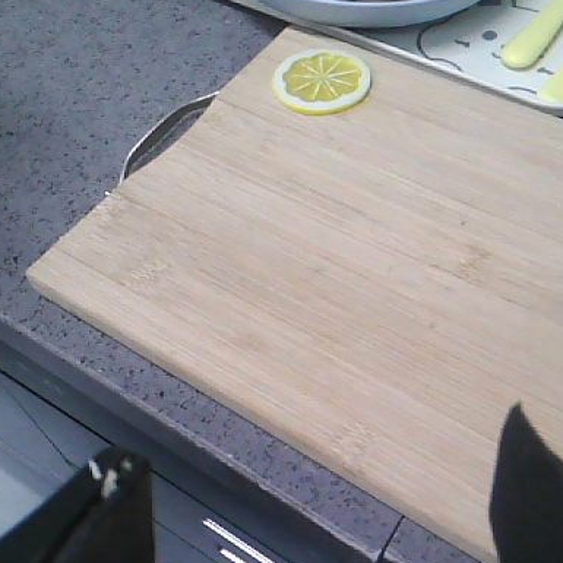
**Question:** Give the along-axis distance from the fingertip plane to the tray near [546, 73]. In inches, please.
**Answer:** 14.5in

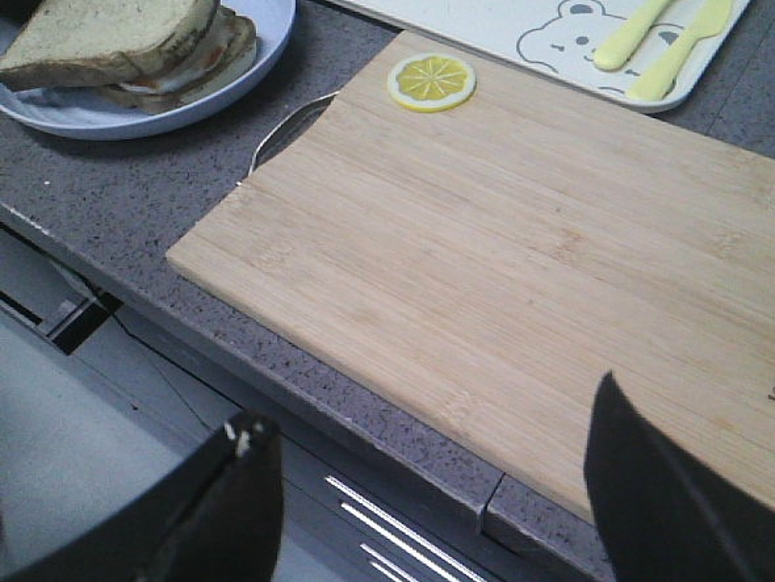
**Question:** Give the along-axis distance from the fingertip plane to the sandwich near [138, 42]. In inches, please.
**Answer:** 12.8in

